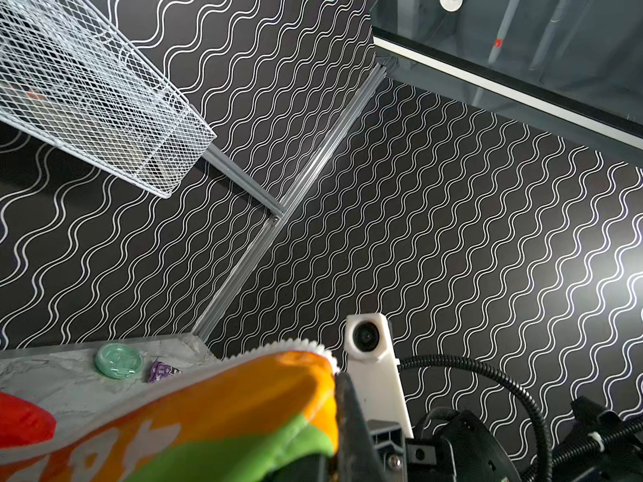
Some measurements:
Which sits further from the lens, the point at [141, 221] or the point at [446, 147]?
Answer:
the point at [446, 147]
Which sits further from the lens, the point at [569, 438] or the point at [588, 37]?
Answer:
the point at [588, 37]
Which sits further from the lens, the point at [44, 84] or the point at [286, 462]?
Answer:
the point at [44, 84]
